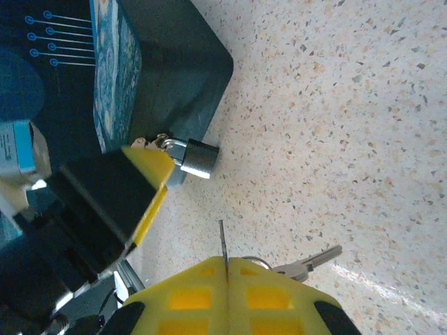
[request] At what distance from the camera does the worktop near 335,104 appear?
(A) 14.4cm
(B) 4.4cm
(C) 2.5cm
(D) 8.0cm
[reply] (A)
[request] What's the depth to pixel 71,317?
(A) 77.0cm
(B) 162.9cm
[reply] (A)
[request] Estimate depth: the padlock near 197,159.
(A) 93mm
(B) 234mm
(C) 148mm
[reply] (B)
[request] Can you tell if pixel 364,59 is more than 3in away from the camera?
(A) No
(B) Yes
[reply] (B)
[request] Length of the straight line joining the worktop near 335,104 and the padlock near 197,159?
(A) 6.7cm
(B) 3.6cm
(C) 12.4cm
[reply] (C)
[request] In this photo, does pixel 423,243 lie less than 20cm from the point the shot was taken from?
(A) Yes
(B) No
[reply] (A)
